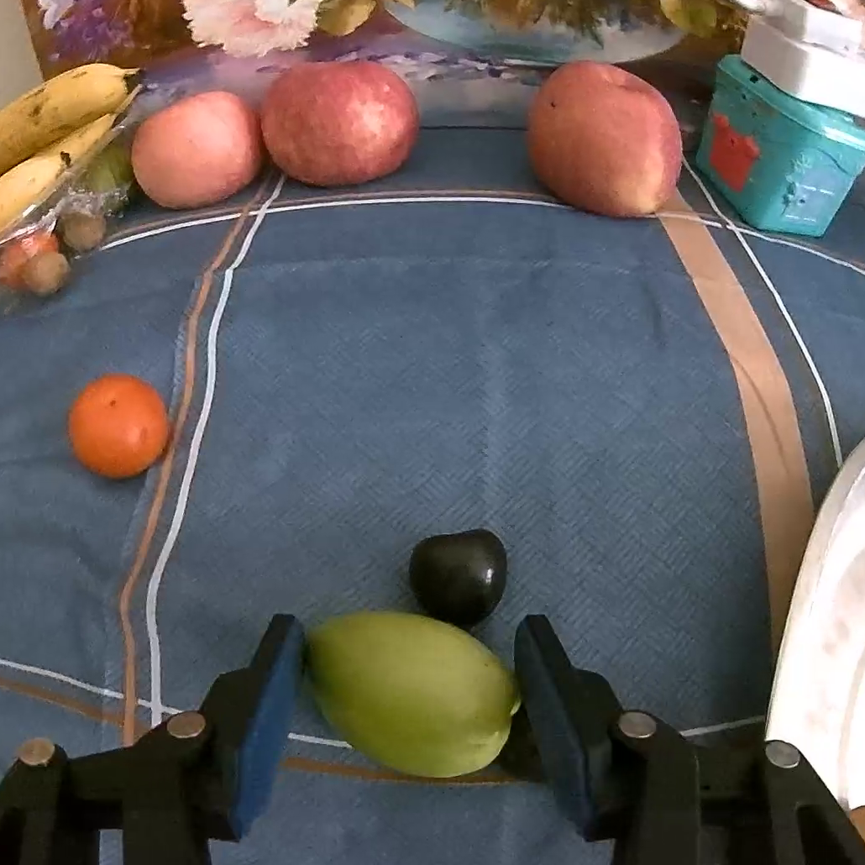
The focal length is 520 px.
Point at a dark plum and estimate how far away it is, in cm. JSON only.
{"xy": [457, 574], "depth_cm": 13.0}
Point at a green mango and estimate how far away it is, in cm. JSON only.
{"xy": [414, 692], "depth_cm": 10.3}
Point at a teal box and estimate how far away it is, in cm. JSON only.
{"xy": [782, 162], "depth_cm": 16.6}
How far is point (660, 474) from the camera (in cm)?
15.0
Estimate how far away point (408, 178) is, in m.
0.226
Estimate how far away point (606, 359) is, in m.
0.167
